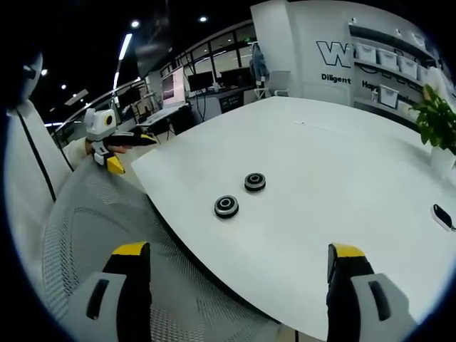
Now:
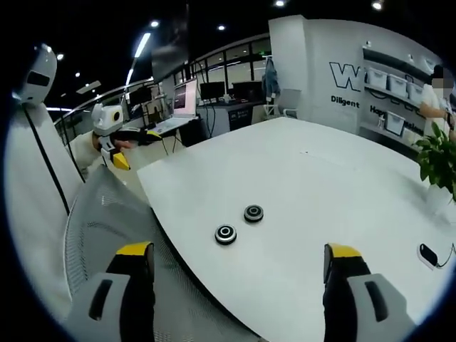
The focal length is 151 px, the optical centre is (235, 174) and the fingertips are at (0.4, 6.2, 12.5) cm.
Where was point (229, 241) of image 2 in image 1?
[230, 213]
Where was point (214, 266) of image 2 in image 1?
[217, 244]
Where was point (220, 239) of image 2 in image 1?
[220, 211]
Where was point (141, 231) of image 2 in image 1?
[137, 224]
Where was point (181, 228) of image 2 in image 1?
[178, 207]
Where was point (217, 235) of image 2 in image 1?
[217, 208]
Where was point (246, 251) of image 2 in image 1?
[249, 224]
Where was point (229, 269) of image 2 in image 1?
[234, 245]
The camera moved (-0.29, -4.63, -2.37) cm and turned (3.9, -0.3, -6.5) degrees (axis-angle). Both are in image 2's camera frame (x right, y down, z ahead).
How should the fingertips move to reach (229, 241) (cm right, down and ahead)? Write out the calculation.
In image 1: (230, 213)
Lens distortion: too large to triangulate
Estimated depth ≈ 27.0 cm
Right of the camera ≈ -1.1 cm
Down from the camera ≈ 12.7 cm
From the fingertips = (right, down, depth) - fingertips = (-1.1, 12.7, 27.0) - (0.4, 6.2, 12.5) = (-1.5, 6.5, 14.5) cm
Between the fingers? no
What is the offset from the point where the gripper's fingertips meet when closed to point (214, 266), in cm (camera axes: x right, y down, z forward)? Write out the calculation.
In image 1: (217, 244)
Lens distortion: too large to triangulate
Estimated depth ≈ 23.5 cm
Right of the camera ≈ -3.7 cm
Down from the camera ≈ 16.6 cm
From the fingertips = (right, down, depth) - fingertips = (-3.7, 16.6, 23.5) - (0.4, 6.2, 12.5) = (-4.1, 10.4, 11.0) cm
Between the fingers? no
